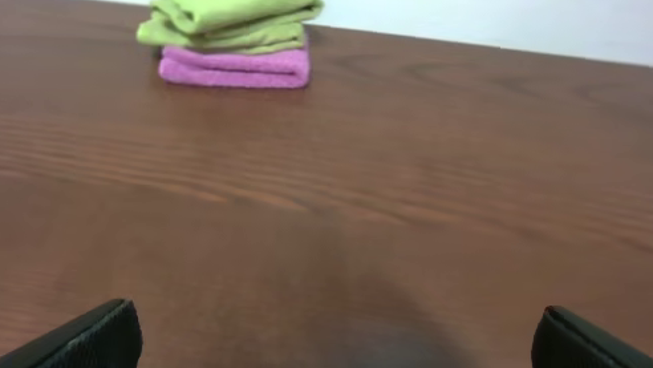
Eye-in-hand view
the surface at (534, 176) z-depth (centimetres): 37.8
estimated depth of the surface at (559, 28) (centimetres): 58.9
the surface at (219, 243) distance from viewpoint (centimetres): 30.0
